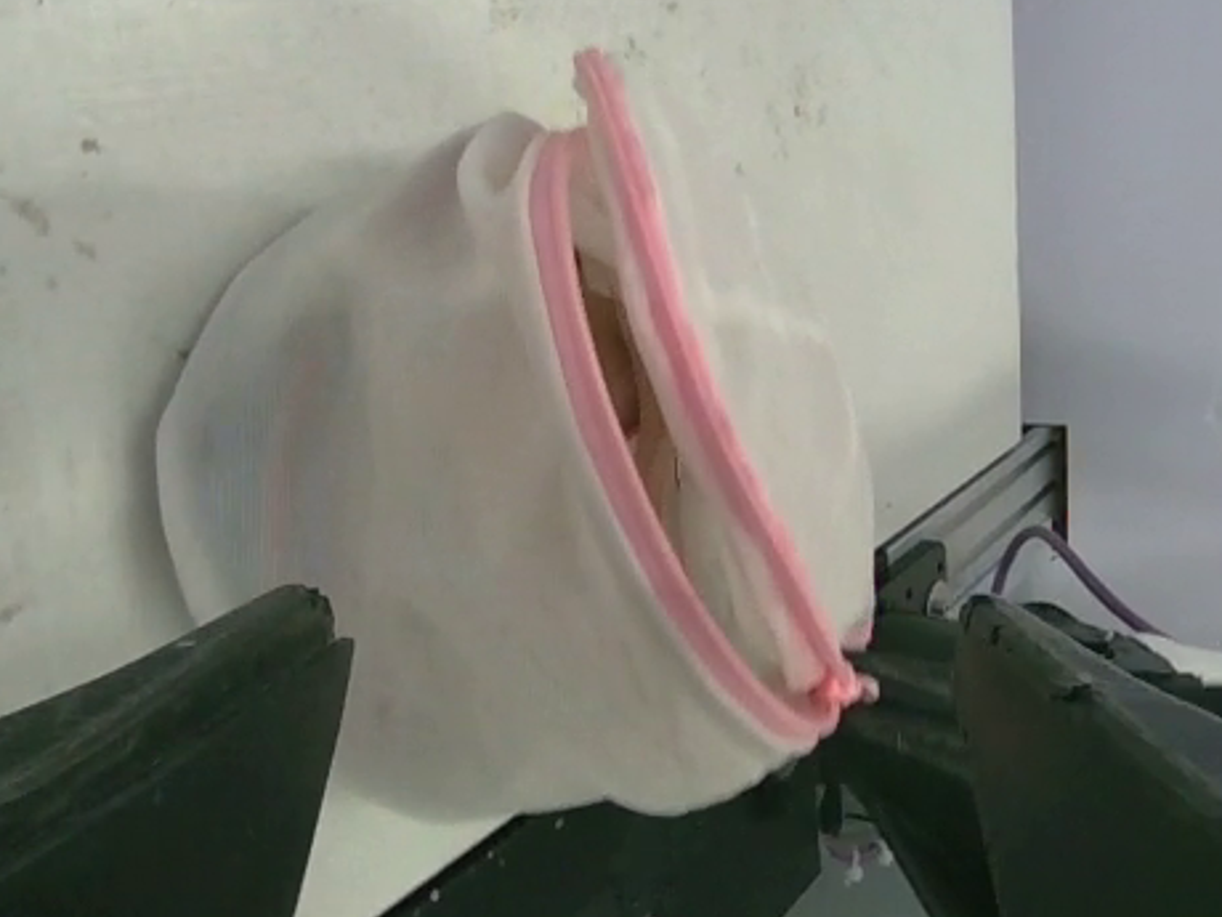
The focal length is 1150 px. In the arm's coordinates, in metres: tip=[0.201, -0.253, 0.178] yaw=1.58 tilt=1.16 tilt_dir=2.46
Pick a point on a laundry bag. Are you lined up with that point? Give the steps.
Laundry bag: at (511, 434)
Going straight down, the gripper lands at: (8, 511)
Error right in the picture ≈ 0.027 m
Error up in the picture ≈ 0.020 m
Picture right, in the arm's axes = (cos(yaw), sin(yaw)) = (cos(1.58), sin(1.58)) = (-0.009, 1.000)
Picture up, in the arm's axes = (-sin(yaw), cos(yaw)) = (-1.000, -0.009)
Move = error right × picture right + error up × picture up = 0.027 × (-0.009, 1.000) + 0.020 × (-1.000, -0.009) = (-0.020, 0.027) m
Goal = tip + move = (0.201, -0.253) + (-0.020, 0.027) = (0.181, -0.226) m
Distance to move = √((-0.020)² + 0.027²) = 0.034 m
Lined up (within 0.02 m)? 0.034 ≥ 0.02, so no
